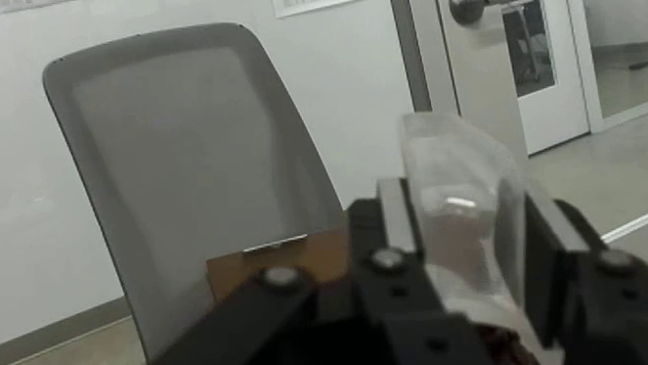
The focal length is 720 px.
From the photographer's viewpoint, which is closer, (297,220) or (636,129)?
(297,220)

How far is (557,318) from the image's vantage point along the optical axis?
0.142m

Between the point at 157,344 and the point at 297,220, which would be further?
the point at 297,220

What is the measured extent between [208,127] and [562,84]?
170.3 cm

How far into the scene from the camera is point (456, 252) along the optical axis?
6.17 inches

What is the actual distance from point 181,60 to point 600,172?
5.494 ft

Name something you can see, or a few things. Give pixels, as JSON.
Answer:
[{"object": "clear handle", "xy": [464, 217]}]

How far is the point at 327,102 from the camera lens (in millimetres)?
2261

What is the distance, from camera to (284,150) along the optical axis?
48.01 inches

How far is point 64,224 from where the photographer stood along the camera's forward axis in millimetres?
2115

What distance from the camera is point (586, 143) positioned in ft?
8.092

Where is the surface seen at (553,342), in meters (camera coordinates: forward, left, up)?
(0.144, -0.045, -0.032)

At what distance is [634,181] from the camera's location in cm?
227.9

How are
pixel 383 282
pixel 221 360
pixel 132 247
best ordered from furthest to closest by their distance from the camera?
pixel 132 247 > pixel 383 282 > pixel 221 360

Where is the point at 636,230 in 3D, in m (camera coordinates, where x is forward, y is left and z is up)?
(1.953, -0.845, -0.128)

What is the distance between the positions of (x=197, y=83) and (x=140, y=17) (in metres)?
1.005

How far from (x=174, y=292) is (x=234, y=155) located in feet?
0.785

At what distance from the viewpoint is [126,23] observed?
2050 mm
